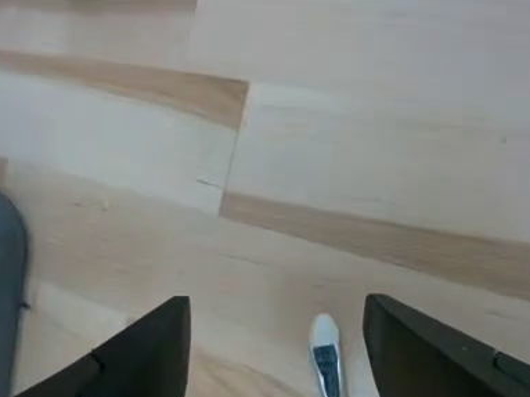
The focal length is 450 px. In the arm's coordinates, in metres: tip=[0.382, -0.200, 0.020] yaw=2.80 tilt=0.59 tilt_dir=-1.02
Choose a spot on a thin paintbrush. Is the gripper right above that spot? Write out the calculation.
Thin paintbrush: pixel (330, 388)
Spot straight below the gripper: (322, 303)
Gap right in the picture ≈ 0.003 m
Gap up in the picture ≈ -0.024 m
Picture right, in the arm's axes = (cos(yaw), sin(yaw)) = (cos(2.80), sin(2.80)) = (-0.942, 0.335)
Picture up, in the arm's axes = (-sin(yaw), cos(yaw)) = (-0.335, -0.942)
Move = gap right × picture right + gap up × picture up = 0.003 × (-0.942, 0.335) + (-0.024) × (-0.335, -0.942) = (0.005, 0.024) m
New position = tip + move = (0.382, -0.200) + (0.005, 0.024) = (0.387, -0.176) m
Length of the move = √(0.005² + 0.024²) = 0.025 m
Lined up (within 0.02 m)? 0.025 ≥ 0.02, so no
